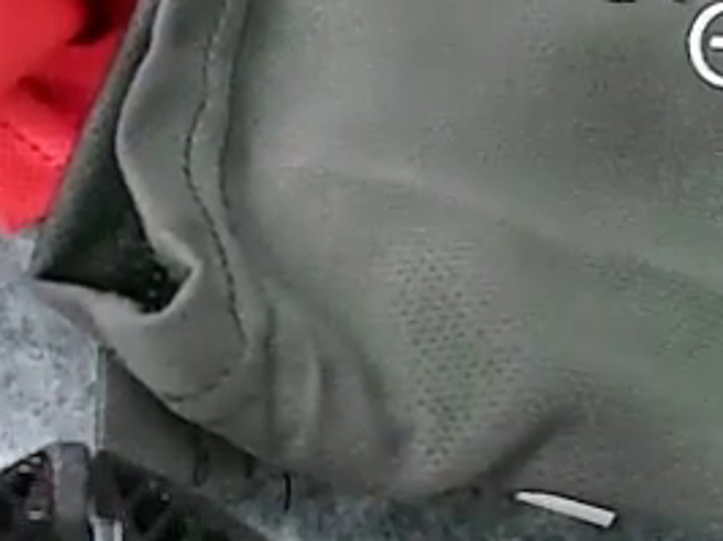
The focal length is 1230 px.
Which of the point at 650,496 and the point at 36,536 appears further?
the point at 650,496

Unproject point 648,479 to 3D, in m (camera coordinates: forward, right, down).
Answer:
(0.156, 0.033, 0.025)

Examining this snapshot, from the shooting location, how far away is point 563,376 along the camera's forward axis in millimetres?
152

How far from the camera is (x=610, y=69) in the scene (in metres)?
0.165

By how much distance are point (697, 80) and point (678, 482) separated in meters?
0.051

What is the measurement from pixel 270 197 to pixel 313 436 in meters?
0.029

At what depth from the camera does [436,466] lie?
15.0 centimetres

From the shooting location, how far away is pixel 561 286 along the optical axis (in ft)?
0.505

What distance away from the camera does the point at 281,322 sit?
14.2 centimetres

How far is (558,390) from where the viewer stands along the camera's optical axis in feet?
0.498

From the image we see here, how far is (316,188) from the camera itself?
0.150 meters

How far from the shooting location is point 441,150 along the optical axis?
0.155m

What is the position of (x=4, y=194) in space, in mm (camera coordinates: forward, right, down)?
(163, -48, -10)

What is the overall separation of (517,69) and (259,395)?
54 mm

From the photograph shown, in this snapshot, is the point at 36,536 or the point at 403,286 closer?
the point at 36,536

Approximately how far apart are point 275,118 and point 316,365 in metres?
0.032

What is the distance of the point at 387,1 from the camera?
0.564ft

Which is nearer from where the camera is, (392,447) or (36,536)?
(36,536)

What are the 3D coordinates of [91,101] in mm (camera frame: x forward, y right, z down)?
(168, -37, -23)

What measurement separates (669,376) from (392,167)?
41 mm
